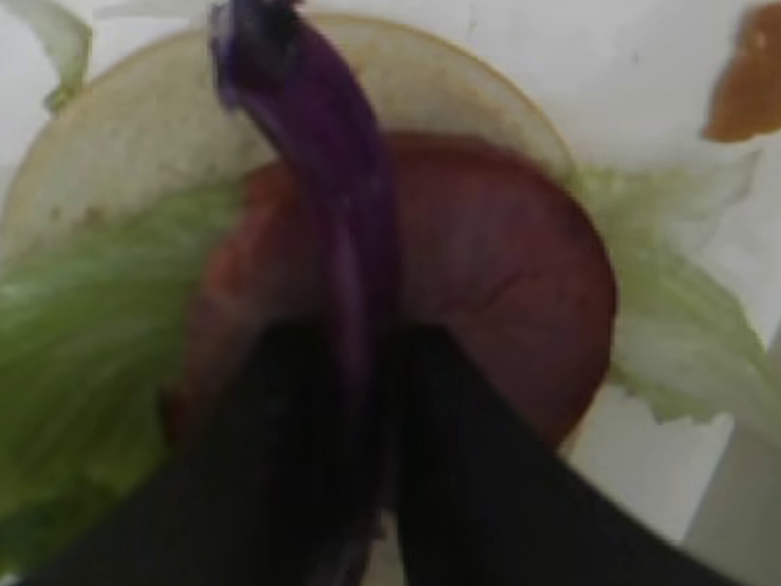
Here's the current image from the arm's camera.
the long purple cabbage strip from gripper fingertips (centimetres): 4.2
